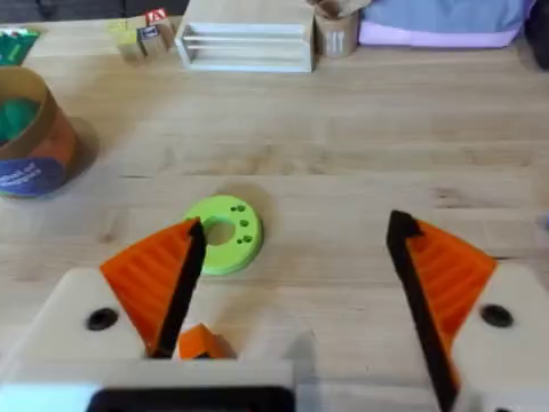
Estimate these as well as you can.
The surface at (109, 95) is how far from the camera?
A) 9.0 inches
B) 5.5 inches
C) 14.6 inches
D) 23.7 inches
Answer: D
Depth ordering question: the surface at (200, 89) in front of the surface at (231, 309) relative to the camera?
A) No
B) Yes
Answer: A
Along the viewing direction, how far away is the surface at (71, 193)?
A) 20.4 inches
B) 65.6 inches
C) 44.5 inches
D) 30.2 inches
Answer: A
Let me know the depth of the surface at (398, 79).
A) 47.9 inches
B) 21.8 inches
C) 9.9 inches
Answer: B
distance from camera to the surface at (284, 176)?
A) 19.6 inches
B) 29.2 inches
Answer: A
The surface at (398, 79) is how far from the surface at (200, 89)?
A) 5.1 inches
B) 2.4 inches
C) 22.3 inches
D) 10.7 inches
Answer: D
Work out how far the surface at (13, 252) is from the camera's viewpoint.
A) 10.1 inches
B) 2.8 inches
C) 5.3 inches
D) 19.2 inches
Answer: D
